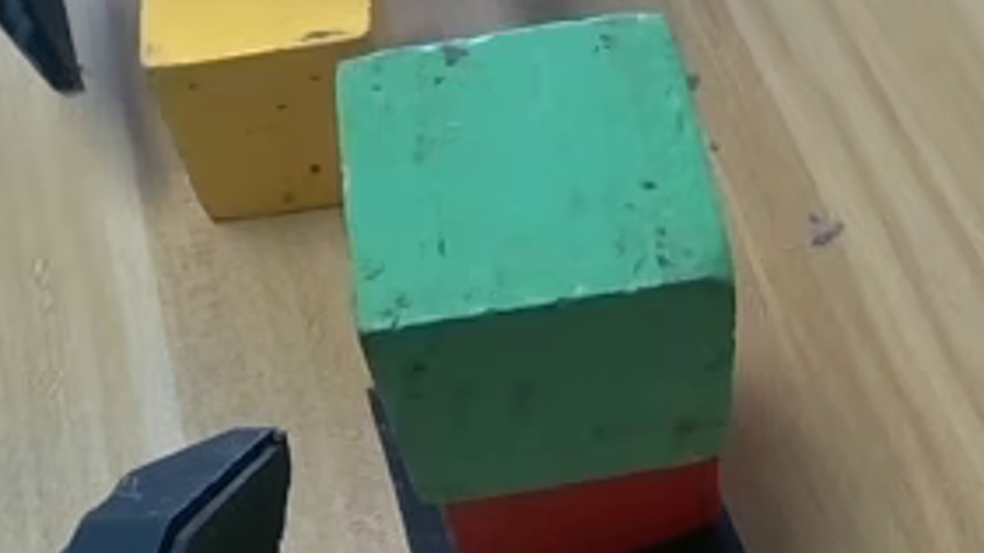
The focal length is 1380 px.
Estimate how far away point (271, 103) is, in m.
0.222
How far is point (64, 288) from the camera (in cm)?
24.4
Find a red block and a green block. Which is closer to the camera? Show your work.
Red block: at (527, 540), depth ~ 18.9 cm
Green block: at (541, 260), depth ~ 13.9 cm
Depths: 13.9 < 18.9
Closer: green block
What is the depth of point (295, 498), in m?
0.218
